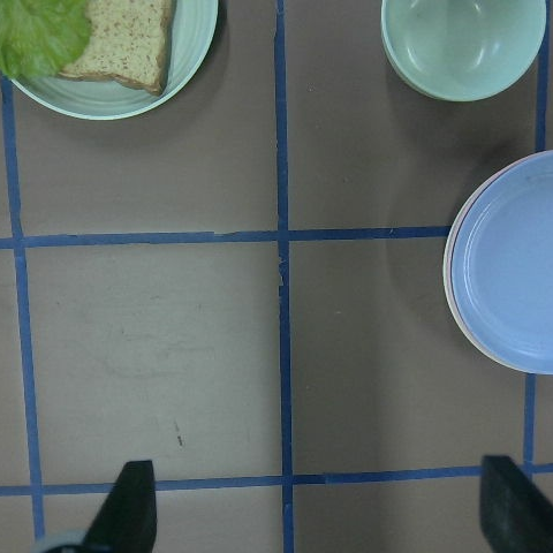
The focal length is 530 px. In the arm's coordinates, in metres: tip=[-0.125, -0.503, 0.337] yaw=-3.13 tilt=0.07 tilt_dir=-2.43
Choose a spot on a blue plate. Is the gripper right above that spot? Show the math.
Blue plate: at (544, 252)
Going straight down, the gripper lands at: (269, 314)
Offset right in the image ≈ 0.260 m
Offset up in the image ≈ 0.054 m
Image right, in the arm's axes = (cos(yaw), sin(yaw)) = (cos(-3.13), sin(-3.13)) = (-1.000, -0.012)
Image up, in the arm's axes = (-sin(yaw), cos(yaw)) = (0.012, -1.000)
Move = offset right × image right + offset up × image up = 0.260 × (-1.000, -0.012) + 0.054 × (0.012, -1.000) = (-0.259, -0.057) m
Target = tip + move = (-0.125, -0.503) + (-0.259, -0.057) = (-0.384, -0.560) m
Length of the move = √((-0.259)² + (-0.057)²) = 0.265 m
Lined up (within 0.02 m)? 0.265 ≥ 0.02, so no
